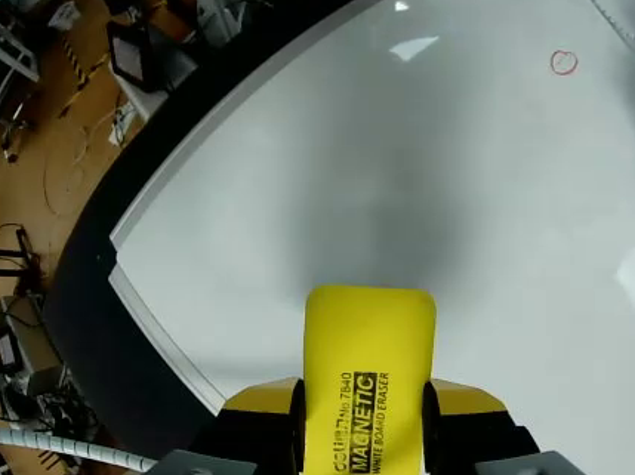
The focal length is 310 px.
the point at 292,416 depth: 7.7cm
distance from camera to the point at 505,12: 17.7cm
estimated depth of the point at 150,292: 19.8cm
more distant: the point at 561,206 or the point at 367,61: the point at 367,61
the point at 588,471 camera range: 12.8cm
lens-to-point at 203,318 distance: 19.0cm
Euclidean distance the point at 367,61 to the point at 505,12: 14.0cm
